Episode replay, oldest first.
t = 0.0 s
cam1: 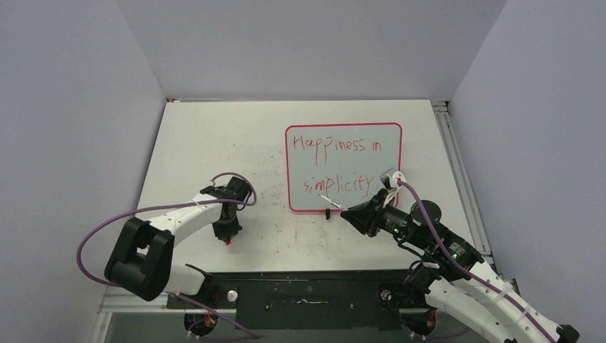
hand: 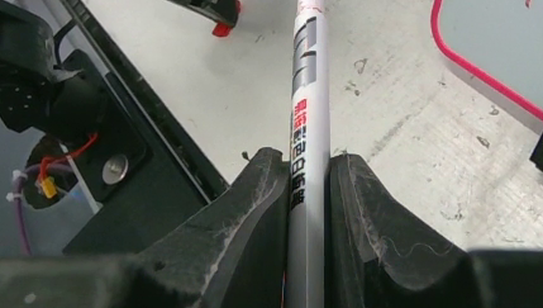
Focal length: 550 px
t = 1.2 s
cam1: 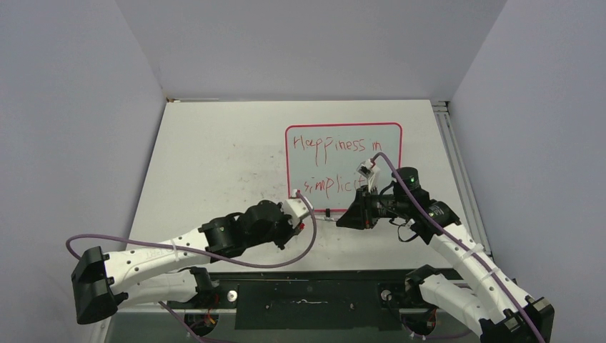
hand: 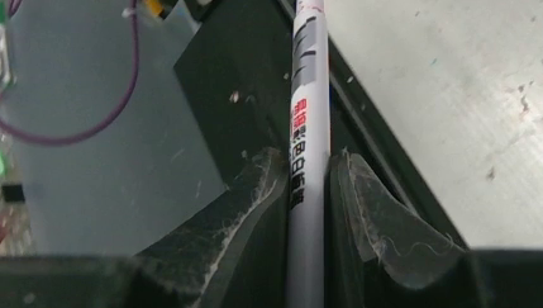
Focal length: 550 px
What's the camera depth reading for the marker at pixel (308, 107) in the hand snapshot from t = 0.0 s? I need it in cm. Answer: 14.1 centimeters
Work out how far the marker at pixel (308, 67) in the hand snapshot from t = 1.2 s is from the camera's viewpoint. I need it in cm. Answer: 14.8 centimeters
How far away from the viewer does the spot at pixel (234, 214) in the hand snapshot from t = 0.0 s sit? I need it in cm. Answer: 9.7 centimeters
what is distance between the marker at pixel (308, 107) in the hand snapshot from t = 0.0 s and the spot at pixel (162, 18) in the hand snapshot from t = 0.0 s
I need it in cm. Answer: 49.0 centimeters
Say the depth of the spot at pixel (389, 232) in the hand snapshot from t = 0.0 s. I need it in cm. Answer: 8.7 centimeters
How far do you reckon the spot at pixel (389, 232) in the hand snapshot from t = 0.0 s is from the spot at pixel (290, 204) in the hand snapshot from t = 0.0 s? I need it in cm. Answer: 4.0 centimeters
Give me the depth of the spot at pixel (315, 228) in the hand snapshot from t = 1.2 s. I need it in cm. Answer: 11.7 centimeters
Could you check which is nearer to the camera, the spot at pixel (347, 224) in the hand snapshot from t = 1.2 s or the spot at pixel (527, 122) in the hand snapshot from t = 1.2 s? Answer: the spot at pixel (347, 224) in the hand snapshot from t = 1.2 s
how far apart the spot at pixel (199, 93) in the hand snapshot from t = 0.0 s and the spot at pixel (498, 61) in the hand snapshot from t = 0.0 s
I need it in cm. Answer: 28.1 centimeters
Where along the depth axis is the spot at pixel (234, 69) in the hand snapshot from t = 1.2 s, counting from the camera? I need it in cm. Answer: 46.9 centimeters
